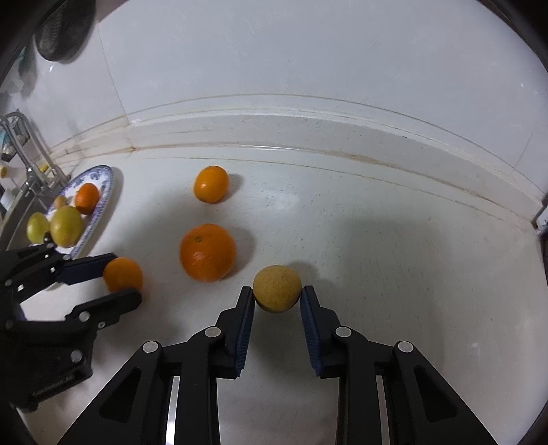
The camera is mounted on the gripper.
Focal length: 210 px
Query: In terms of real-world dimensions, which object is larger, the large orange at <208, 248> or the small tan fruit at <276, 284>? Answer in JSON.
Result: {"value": "large orange"}
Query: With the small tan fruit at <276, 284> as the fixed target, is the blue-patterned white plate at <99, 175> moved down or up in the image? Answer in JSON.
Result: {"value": "down"}
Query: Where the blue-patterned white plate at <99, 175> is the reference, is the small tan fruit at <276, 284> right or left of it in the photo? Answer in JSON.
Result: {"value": "right"}
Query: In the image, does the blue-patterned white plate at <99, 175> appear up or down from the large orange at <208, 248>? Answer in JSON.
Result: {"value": "up"}
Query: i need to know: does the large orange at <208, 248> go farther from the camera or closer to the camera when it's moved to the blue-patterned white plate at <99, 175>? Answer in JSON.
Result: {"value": "farther"}
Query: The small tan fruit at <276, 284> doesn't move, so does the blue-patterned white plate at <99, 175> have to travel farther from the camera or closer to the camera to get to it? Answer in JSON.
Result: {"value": "closer"}
